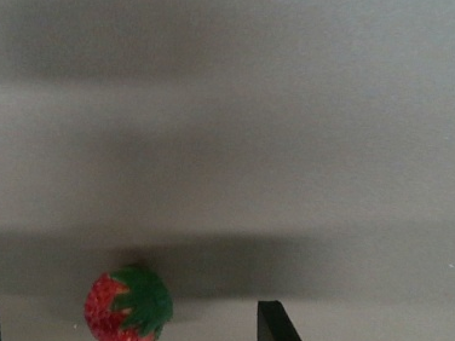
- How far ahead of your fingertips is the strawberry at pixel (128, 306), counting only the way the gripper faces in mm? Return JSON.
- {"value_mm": 7}
